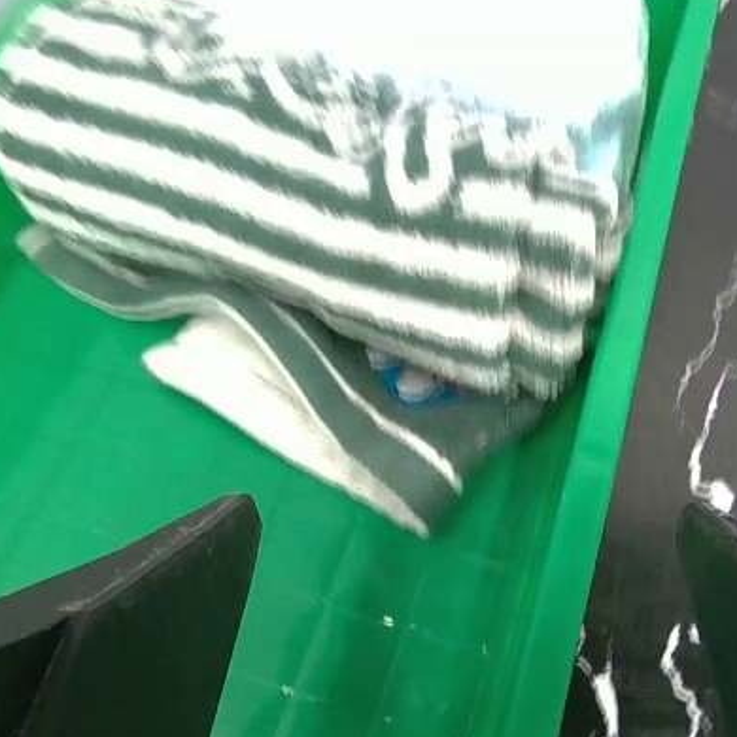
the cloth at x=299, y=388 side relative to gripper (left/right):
left
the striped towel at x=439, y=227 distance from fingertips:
0.085 metres
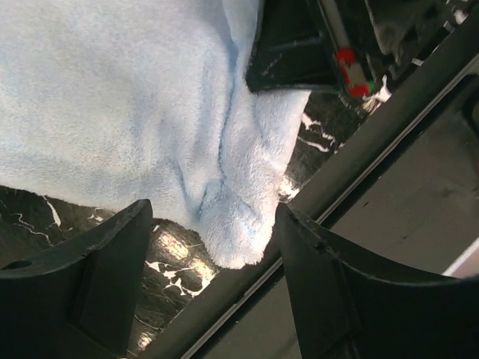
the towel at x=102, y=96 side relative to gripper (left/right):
left
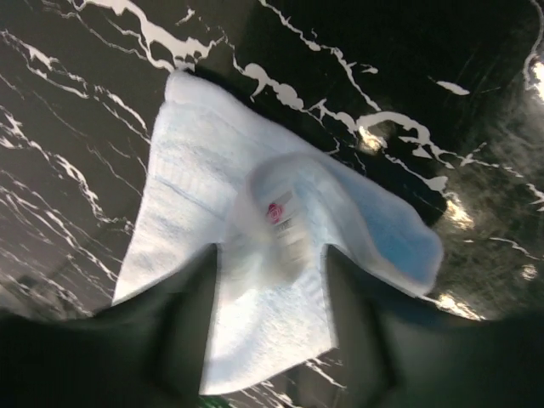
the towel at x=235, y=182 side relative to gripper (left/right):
left
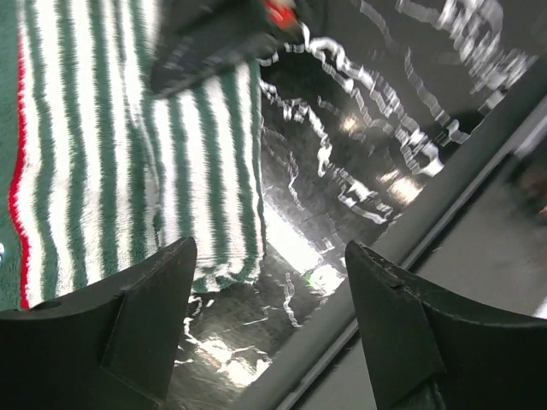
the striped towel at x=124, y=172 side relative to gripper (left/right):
left
